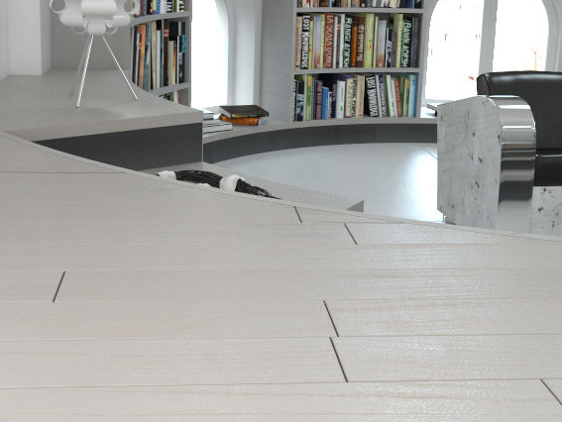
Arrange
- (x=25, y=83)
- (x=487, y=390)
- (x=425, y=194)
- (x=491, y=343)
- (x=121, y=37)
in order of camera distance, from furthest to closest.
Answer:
(x=425, y=194), (x=121, y=37), (x=25, y=83), (x=491, y=343), (x=487, y=390)

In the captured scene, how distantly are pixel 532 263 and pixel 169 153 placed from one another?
157 cm

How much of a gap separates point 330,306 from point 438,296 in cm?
18

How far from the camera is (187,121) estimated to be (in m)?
2.87

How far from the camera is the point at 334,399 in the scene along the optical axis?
1.05m

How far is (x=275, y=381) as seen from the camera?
108cm

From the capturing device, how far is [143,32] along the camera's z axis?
4.33 meters

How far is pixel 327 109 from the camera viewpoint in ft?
18.8

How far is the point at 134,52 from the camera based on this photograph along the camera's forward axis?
4237 millimetres

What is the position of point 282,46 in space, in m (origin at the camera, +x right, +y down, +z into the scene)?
(0.01, -1.05, 5.53)

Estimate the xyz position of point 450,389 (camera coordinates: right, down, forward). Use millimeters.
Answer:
(204, 214, 1080)

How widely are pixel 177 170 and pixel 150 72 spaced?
183cm

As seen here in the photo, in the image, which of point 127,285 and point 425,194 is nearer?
point 127,285

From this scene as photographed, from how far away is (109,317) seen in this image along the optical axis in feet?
4.10

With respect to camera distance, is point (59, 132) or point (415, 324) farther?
point (59, 132)

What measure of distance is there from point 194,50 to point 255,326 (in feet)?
84.6

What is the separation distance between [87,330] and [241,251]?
400 millimetres

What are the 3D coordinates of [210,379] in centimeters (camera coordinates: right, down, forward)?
(-9, 20, 108)

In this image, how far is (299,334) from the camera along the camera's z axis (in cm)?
122

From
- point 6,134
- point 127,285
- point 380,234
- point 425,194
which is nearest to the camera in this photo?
point 127,285

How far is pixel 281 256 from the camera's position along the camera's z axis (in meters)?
1.53

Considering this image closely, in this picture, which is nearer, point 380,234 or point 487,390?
point 487,390

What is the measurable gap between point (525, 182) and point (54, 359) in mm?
2795
